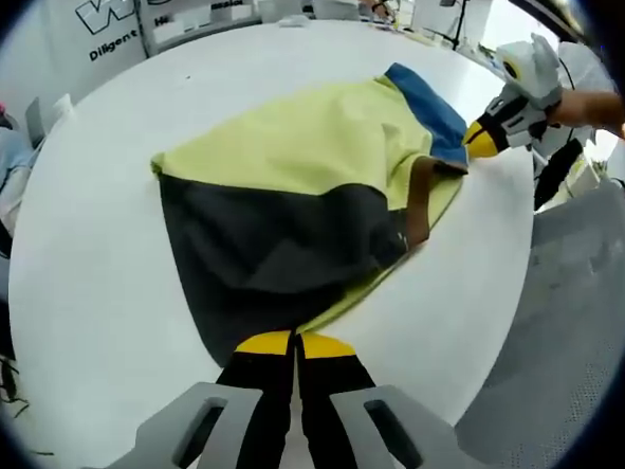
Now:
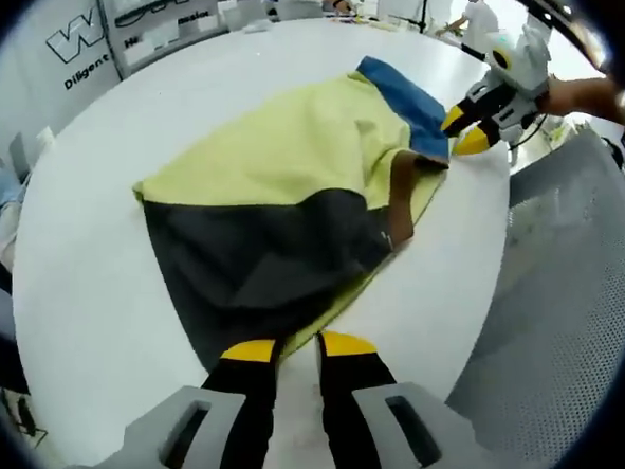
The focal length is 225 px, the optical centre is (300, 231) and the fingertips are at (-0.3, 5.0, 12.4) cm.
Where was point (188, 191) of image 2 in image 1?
[208, 169]
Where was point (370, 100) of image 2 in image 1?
[396, 106]
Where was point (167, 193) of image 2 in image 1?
[186, 169]
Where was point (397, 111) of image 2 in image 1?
[421, 121]
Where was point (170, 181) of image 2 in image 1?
[191, 158]
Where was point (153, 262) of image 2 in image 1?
[165, 237]
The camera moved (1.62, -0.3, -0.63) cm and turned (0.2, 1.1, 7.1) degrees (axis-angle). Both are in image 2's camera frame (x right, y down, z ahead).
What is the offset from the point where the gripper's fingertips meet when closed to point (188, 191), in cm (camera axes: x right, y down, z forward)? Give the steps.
In image 1: (208, 169)
Lens distortion: too large to triangulate
Estimated depth ≈ 15.7 cm
Right of the camera ≈ -8.6 cm
Down from the camera ≈ -3.1 cm
Offset = (right, down, depth) - fingertips = (-8.6, -3.1, 15.7) - (-0.3, 5.0, 12.4) = (-8.3, -8.1, 3.3) cm
Between the fingers? no
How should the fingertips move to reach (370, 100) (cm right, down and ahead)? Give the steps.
In image 1: (396, 106)
Lens distortion: too large to triangulate
Estimated depth ≈ 24.2 cm
Right of the camera ≈ 9.0 cm
Down from the camera ≈ -16.7 cm
Offset = (right, down, depth) - fingertips = (9.0, -16.7, 24.2) - (-0.3, 5.0, 12.4) = (9.3, -21.7, 11.8) cm
Between the fingers? no
